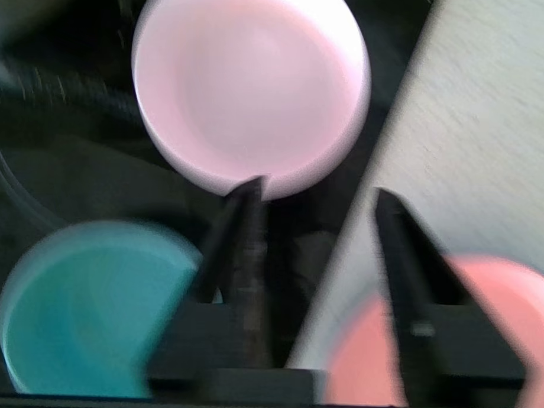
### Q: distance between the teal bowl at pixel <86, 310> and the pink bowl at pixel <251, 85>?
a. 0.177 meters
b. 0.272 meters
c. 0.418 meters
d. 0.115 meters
a

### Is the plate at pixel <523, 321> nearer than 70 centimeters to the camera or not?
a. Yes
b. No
a

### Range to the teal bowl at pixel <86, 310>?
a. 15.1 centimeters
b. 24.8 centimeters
b

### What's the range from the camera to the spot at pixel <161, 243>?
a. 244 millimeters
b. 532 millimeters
a

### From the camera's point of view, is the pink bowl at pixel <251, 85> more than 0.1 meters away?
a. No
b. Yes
b

